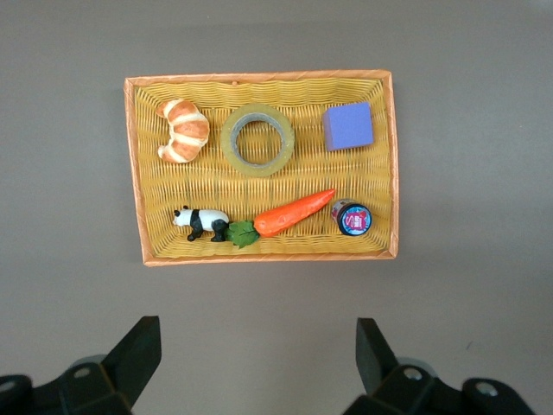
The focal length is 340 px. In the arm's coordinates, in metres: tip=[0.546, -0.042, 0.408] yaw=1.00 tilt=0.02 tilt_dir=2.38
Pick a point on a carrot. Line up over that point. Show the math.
Carrot: at (277, 220)
Where the gripper would land: (272, 234)
Error right in the image ≈ 0.009 m
Error up in the image ≈ 0.023 m
Image right, in the arm's axes = (cos(yaw), sin(yaw)) = (cos(1.00), sin(1.00)) = (0.540, 0.841)
Image up, in the arm's axes = (-sin(yaw), cos(yaw)) = (-0.841, 0.540)
Move = error right × image right + error up × image up = 0.009 × (0.540, 0.841) + 0.023 × (-0.841, 0.540) = (-0.014, 0.020) m
New position = tip + move = (0.546, -0.042) + (-0.014, 0.020) = (0.532, -0.022) m
Distance to move = √((-0.014)² + 0.020²) = 0.024 m
Lined up before moving (within 0.02 m)? 0.024 ≥ 0.02, so no
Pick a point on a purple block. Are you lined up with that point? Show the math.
Purple block: at (348, 125)
Where the gripper would land: (272, 234)
Error right in the image ≈ 0.116 m
Error up in the image ≈ 0.161 m
Image right, in the arm's axes = (cos(yaw), sin(yaw)) = (cos(1.00), sin(1.00)) = (0.540, 0.841)
Image up, in the arm's axes = (-sin(yaw), cos(yaw)) = (-0.841, 0.540)
Move = error right × image right + error up × image up = 0.116 × (0.540, 0.841) + 0.161 × (-0.841, 0.540) = (-0.073, 0.184) m
New position = tip + move = (0.546, -0.042) + (-0.073, 0.184) = (0.473, 0.142) m
Distance to move = √((-0.073)² + 0.184²) = 0.198 m
Lined up (within 0.02 m)? 0.198 ≥ 0.02, so no
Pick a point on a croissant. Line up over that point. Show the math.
Croissant: at (188, 125)
Where the gripper would land: (272, 234)
Error right in the image ≈ -0.121 m
Error up in the image ≈ 0.170 m
Image right, in the arm's axes = (cos(yaw), sin(yaw)) = (cos(1.00), sin(1.00)) = (0.540, 0.841)
Image up, in the arm's axes = (-sin(yaw), cos(yaw)) = (-0.841, 0.540)
Move = error right × image right + error up × image up = -0.121 × (0.540, 0.841) + 0.170 × (-0.841, 0.540) = (-0.208, -0.010) m
New position = tip + move = (0.546, -0.042) + (-0.208, -0.010) = (0.338, -0.052) m
Distance to move = √((-0.208)² + (-0.010)²) = 0.208 m
Lined up before moving (within 0.02 m)? 0.208 ≥ 0.02, so no
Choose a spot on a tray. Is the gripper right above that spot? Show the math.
Tray: at (361, 173)
Where the gripper would land: (272, 234)
Error right in the image ≈ 0.150 m
Error up in the image ≈ 0.094 m
Image right, in the arm's axes = (cos(yaw), sin(yaw)) = (cos(1.00), sin(1.00)) = (0.540, 0.841)
Image up, in the arm's axes = (-sin(yaw), cos(yaw)) = (-0.841, 0.540)
Move = error right × image right + error up × image up = 0.150 × (0.540, 0.841) + 0.094 × (-0.841, 0.540) = (0.002, 0.177) m
New position = tip + move = (0.546, -0.042) + (0.002, 0.177) = (0.548, 0.135) m
Distance to move = √(0.002² + 0.177²) = 0.177 m
Lined up (within 0.02 m)? 0.177 ≥ 0.02, so no
